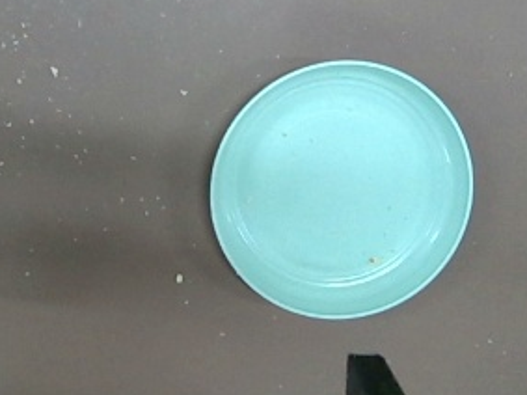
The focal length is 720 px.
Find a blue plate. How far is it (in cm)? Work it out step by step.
Location: (343, 172)
Opposite edges: (211, 190), (472, 190)
Apparent size = 472 − 211 = 261 px
Actual size ≈ 19.8 cm
Distance = focal length × actual size ÷ apparent size = 720 × 19.8 ÷ 261 = 54.6 cm
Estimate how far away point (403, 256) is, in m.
0.56
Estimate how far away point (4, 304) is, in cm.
56.4
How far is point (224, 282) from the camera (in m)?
0.57
